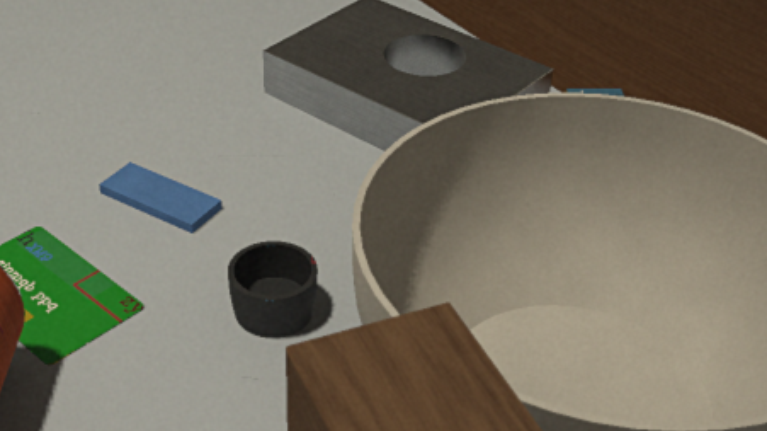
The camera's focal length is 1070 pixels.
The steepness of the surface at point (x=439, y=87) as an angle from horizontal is 0 deg.
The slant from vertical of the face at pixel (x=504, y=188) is 19 deg.
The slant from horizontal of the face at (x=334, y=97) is 90 deg.
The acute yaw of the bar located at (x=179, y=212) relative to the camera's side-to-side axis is 31 deg.
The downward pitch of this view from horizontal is 38 deg.
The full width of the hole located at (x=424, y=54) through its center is 1.9 in.
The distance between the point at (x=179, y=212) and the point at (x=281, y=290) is 3.1 in.
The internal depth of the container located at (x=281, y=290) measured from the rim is 0.7 in.
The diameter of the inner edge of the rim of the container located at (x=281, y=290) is 1.4 in.
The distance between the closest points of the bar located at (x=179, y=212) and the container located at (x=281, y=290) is 2.0 in.
